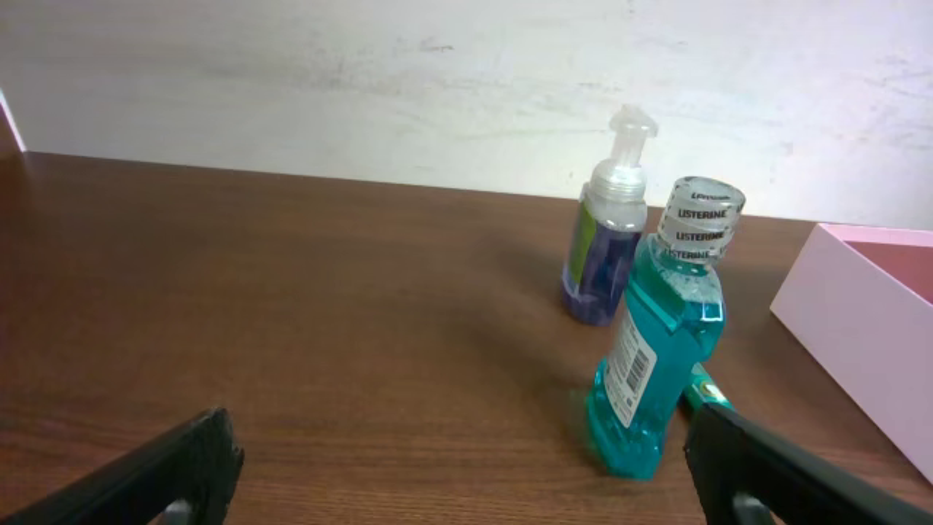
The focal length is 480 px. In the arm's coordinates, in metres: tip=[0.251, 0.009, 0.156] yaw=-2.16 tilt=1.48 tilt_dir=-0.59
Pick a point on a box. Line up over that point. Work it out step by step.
Box: at (853, 299)
Where the gripper would land: below the image
Gap right in the image ~ 0.306 m
Gap up in the image ~ 0.231 m
Image right, in the arm's axes = (cos(yaw), sin(yaw)) = (cos(-2.16), sin(-2.16)) = (-0.556, -0.831)
Image up, in the arm's axes = (-sin(yaw), cos(yaw)) = (0.831, -0.556)
Move = gap right * image right + gap up * image up = 0.306 * (-0.556, -0.831) + 0.231 * (0.831, -0.556) = (0.022, -0.383) m
Goal = tip + move = (0.251, 0.009) + (0.022, -0.383) = (0.273, -0.374) m
Distance to move = sqrt(0.022**2 + (-0.383)**2) = 0.384 m
Lined up to begin with (within 0.02 m)? 0.384 >= 0.02, so no
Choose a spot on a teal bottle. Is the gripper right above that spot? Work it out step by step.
Teal bottle: at (672, 327)
Where the gripper would land: below the image
Gap right in the image ~ 0.104 m
Gap up in the image ~ 0.114 m
Image right, in the arm's axes = (cos(yaw), sin(yaw)) = (cos(-2.16), sin(-2.16)) = (-0.556, -0.831)
Image up, in the arm's axes = (-sin(yaw), cos(yaw)) = (0.831, -0.556)
Move = gap right * image right + gap up * image up = 0.104 * (-0.556, -0.831) + 0.114 * (0.831, -0.556) = (0.037, -0.150) m
Goal = tip + move = (0.251, 0.009) + (0.037, -0.150) = (0.288, -0.141) m
Distance to move = sqrt(0.037**2 + (-0.150)**2) = 0.154 m
Lined up (within 0.02 m)? 0.154 >= 0.02, so no
